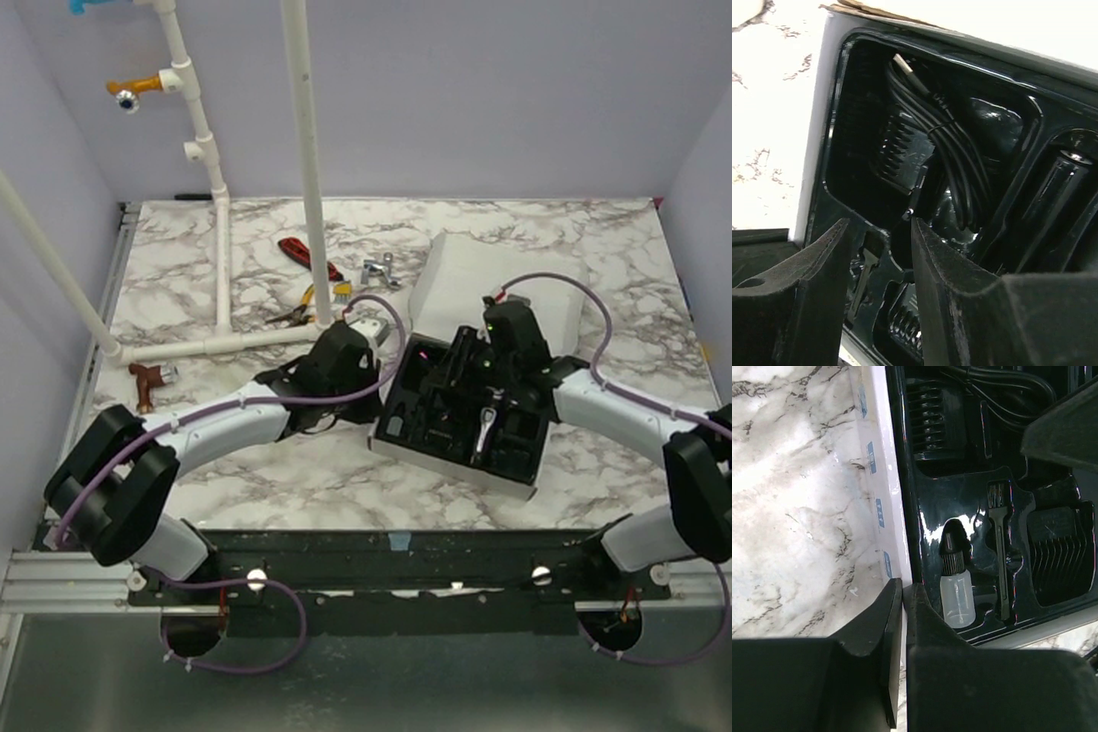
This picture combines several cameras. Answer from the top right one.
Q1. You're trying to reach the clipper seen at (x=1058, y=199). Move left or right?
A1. right

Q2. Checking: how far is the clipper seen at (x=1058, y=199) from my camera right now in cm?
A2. around 11.4 cm

